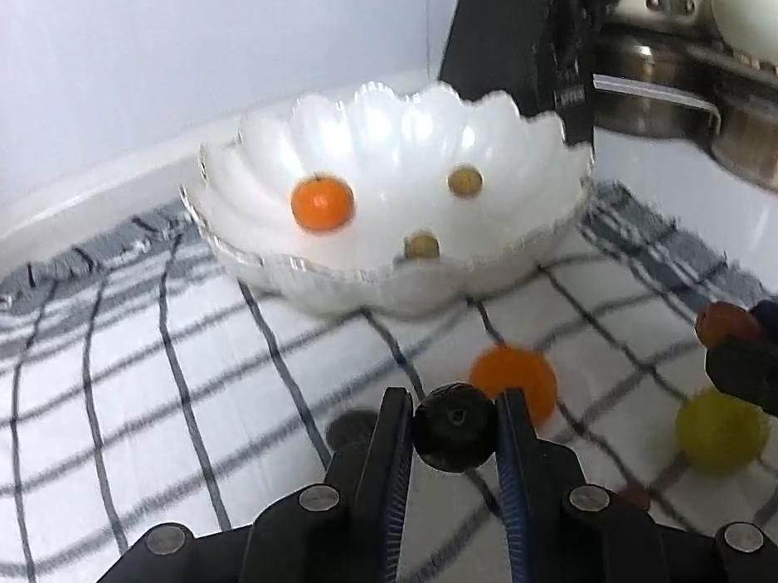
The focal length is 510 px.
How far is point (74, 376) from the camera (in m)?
0.258
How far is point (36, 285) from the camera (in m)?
0.320
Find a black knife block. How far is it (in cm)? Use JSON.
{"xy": [511, 40], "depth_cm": 41.0}
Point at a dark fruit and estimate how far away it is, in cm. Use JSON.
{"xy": [456, 418], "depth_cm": 11.5}
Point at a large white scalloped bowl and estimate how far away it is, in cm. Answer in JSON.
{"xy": [396, 148], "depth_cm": 45.0}
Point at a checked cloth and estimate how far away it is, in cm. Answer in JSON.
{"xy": [101, 395], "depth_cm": 24.9}
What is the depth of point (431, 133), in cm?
44.8
